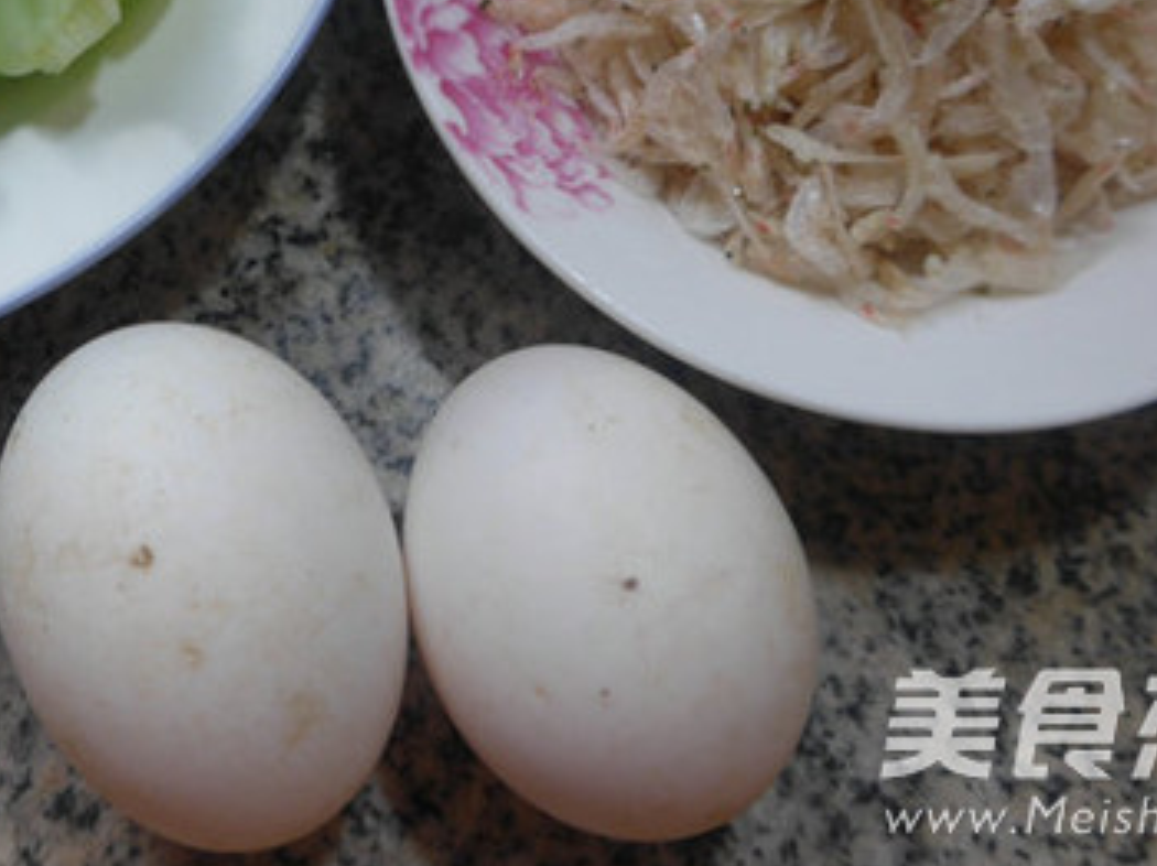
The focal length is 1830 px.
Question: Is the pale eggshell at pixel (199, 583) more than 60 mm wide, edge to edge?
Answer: no

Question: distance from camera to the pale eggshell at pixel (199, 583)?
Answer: approx. 201 mm

